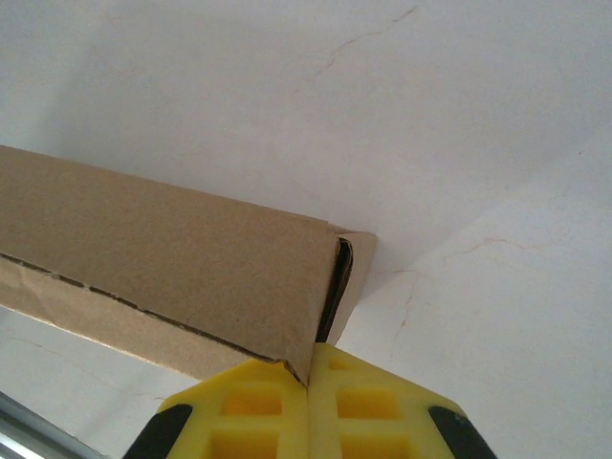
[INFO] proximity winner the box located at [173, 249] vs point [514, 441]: The box located at [173, 249]
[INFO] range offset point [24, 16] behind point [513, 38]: 10.4 centimetres
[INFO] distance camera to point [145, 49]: 31.1 centimetres
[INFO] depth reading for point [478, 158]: 24.3 centimetres
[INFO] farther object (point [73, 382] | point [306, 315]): Point [73, 382]
